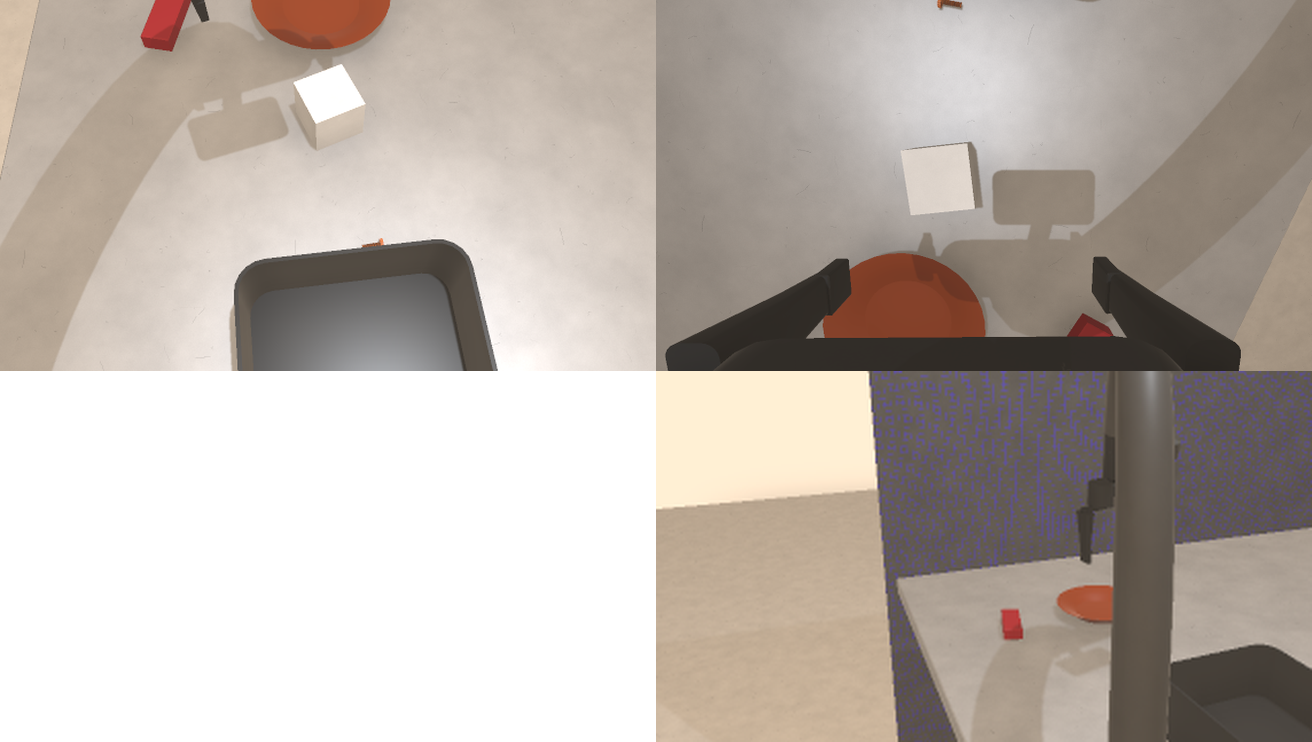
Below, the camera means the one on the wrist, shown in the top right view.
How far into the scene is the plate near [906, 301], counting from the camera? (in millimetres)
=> ~319 mm
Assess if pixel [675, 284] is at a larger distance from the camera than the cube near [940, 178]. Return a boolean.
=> True
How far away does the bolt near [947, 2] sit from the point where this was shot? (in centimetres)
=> ~27.8 cm
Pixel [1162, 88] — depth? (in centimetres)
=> ~28.9 cm
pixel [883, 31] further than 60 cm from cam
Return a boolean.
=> False
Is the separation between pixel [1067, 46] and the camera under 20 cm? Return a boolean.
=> False
